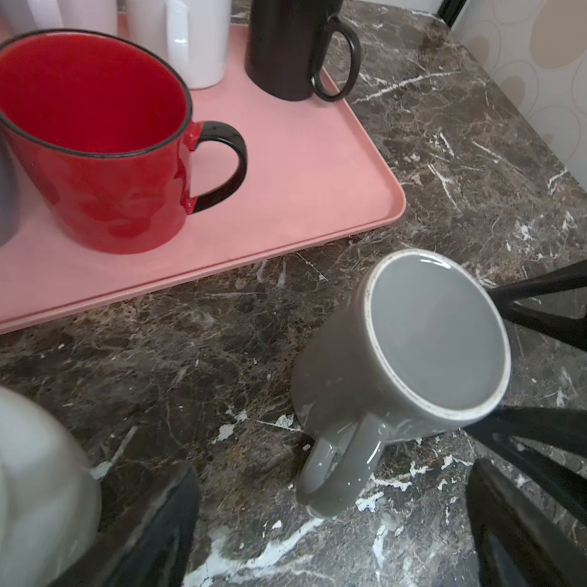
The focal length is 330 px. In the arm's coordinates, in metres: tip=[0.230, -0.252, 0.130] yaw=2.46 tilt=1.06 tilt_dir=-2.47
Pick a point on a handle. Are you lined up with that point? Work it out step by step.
Handle: pixel (358, 457)
Where the gripper would land if lowered vertically: (257, 493)
Gap right in the picture ≈ 0.024 m
Gap up in the picture ≈ 0.010 m
Picture right, in the arm's axes = (cos(yaw), sin(yaw)) = (cos(2.46), sin(2.46)) = (-0.777, 0.630)
Picture up, in the arm's axes = (-sin(yaw), cos(yaw)) = (-0.630, -0.777)
Move = gap right · picture right + gap up · picture up = 0.024 · (-0.777, 0.630) + 0.010 · (-0.630, -0.777) = (-0.025, 0.007) m
New position = tip + move = (0.230, -0.252) + (-0.025, 0.007) = (0.205, -0.245) m
Length of the move = √((-0.025)² + 0.007²) = 0.026 m
Lined up (within 0.02 m)? 0.026 ≥ 0.02, so no
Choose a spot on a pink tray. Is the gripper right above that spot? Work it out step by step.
Pink tray: pixel (319, 192)
Where the gripper would land if lowered vertically: (257, 493)
Gap right in the picture ≈ 0.030 m
Gap up in the picture ≈ 0.231 m
Picture right, in the arm's axes = (cos(yaw), sin(yaw)) = (cos(2.46), sin(2.46)) = (-0.777, 0.630)
Picture up, in the arm's axes = (-sin(yaw), cos(yaw)) = (-0.630, -0.777)
Move = gap right · picture right + gap up · picture up = 0.030 · (-0.777, 0.630) + 0.231 · (-0.630, -0.777) = (-0.169, -0.161) m
New position = tip + move = (0.230, -0.252) + (-0.169, -0.161) = (0.061, -0.413) m
Length of the move = √((-0.169)² + (-0.161)²) = 0.233 m
Lined up (within 0.02 m)? 0.233 ≥ 0.02, so no
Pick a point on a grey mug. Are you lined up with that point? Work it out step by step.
Grey mug: pixel (374, 365)
Where the gripper would land if lowered vertically: (257, 493)
Gap right in the picture ≈ 0.020 m
Gap up in the picture ≈ 0.037 m
Picture right, in the arm's axes = (cos(yaw), sin(yaw)) = (cos(2.46), sin(2.46)) = (-0.777, 0.630)
Picture up, in the arm's axes = (-sin(yaw), cos(yaw)) = (-0.630, -0.777)
Move = gap right · picture right + gap up · picture up = 0.020 · (-0.777, 0.630) + 0.037 · (-0.630, -0.777) = (-0.039, -0.016) m
New position = tip + move = (0.230, -0.252) + (-0.039, -0.016) = (0.191, -0.268) m
Length of the move = √((-0.039)² + (-0.016)²) = 0.042 m
Lined up (within 0.02 m)? 0.042 ≥ 0.02, so no
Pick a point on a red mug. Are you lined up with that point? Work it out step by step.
Red mug: pixel (87, 102)
Where the gripper would land if lowered vertically: (257, 493)
Gap right in the picture ≈ -0.134 m
Gap up in the picture ≈ 0.187 m
Picture right, in the arm's axes = (cos(yaw), sin(yaw)) = (cos(2.46), sin(2.46)) = (-0.777, 0.630)
Picture up, in the arm's axes = (-sin(yaw), cos(yaw)) = (-0.630, -0.777)
Move = gap right · picture right + gap up · picture up = -0.134 · (-0.777, 0.630) + 0.187 · (-0.630, -0.777) = (-0.014, -0.230) m
New position = tip + move = (0.230, -0.252) + (-0.014, -0.230) = (0.216, -0.482) m
Length of the move = √((-0.014)² + (-0.230)²) = 0.230 m
Lined up (within 0.02 m)? 0.230 ≥ 0.02, so no
